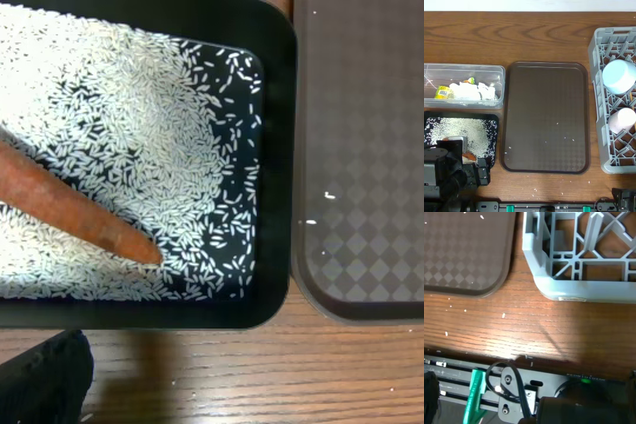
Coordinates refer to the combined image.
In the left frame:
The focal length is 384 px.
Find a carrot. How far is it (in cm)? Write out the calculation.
Location: (34, 190)
Edge pixels: (29, 215), (52, 175)
Apparent span = √((52 − 29)² + (215 − 175)²) = 46 px
Actual span ≈ 2.3 cm
Distance from the camera = focal length × actual span / apparent span = 384 × 2.3 / 46 = 19.2 cm
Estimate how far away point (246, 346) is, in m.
0.238
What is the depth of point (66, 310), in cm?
20.3
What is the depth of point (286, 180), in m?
0.222
